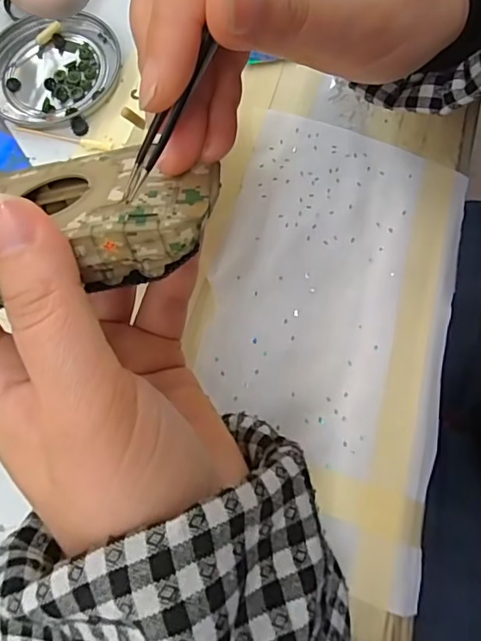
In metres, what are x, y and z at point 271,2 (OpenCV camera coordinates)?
(0.008, -0.076, 0.105)

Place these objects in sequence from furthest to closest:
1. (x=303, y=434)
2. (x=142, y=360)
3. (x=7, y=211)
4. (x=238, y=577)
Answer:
(x=303, y=434)
(x=142, y=360)
(x=238, y=577)
(x=7, y=211)

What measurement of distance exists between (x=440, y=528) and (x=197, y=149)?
353 millimetres

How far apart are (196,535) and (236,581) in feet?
0.05

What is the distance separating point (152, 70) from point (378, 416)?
17.6 centimetres

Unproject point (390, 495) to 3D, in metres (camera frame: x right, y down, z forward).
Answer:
(0.058, 0.060, 0.234)

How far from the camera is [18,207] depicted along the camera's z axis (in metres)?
0.12

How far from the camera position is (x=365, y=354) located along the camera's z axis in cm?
24.0

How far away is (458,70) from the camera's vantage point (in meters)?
0.19

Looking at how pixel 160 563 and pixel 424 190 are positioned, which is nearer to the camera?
pixel 160 563

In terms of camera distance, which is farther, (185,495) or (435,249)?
(435,249)

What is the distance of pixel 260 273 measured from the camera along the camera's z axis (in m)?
0.24

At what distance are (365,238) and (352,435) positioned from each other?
0.09 metres

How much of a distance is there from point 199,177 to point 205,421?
8.6cm

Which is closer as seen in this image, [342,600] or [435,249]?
[342,600]

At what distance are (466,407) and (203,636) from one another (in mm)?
341

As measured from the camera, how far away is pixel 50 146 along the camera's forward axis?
0.840 ft

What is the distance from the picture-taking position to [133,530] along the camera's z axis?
0.455 ft

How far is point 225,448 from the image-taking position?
19.0cm

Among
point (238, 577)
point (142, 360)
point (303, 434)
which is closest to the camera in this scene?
point (238, 577)

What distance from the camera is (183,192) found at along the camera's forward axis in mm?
141

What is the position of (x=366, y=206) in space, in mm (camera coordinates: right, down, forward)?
(62, -60, 248)

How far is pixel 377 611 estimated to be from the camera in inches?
8.96
